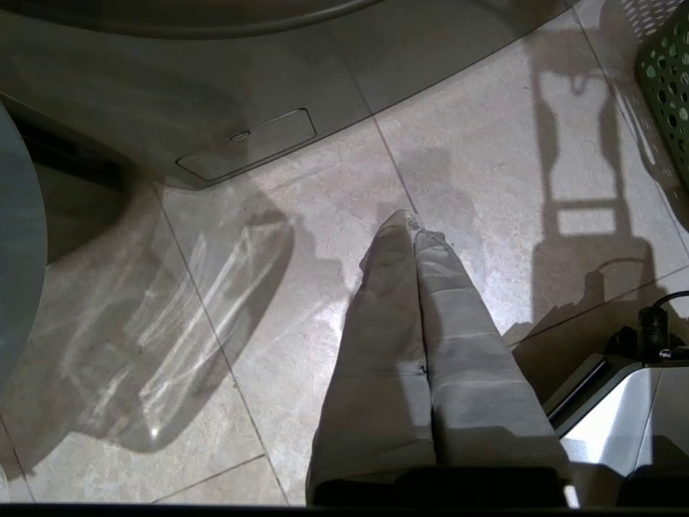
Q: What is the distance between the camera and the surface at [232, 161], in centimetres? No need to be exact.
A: 63 centimetres
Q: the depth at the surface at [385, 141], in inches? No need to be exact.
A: 27 inches
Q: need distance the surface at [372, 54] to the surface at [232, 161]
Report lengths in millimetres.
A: 233 millimetres
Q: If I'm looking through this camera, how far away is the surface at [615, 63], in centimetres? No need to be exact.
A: 68 centimetres
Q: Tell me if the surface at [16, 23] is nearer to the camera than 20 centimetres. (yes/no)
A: No
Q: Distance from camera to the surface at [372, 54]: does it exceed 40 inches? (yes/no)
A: No
